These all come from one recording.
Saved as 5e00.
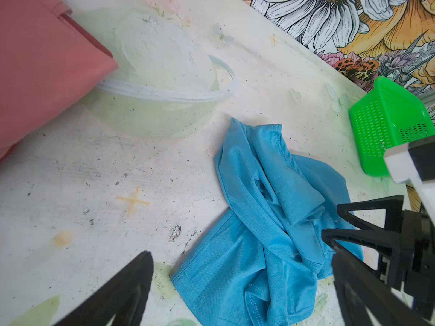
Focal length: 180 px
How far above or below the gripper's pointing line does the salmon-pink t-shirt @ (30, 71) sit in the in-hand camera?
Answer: You need 8.0cm up.
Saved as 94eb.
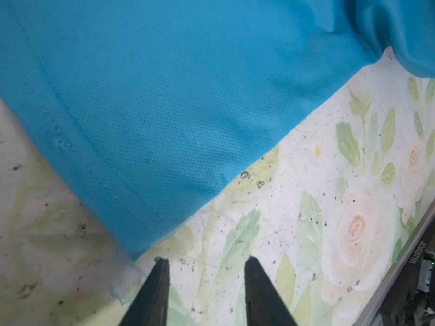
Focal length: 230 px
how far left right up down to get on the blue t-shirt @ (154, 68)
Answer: 2.5cm to the left and 6.7cm up, then it's aligned.
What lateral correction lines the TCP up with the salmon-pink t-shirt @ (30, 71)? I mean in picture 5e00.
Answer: My estimate is 16.8cm to the left.
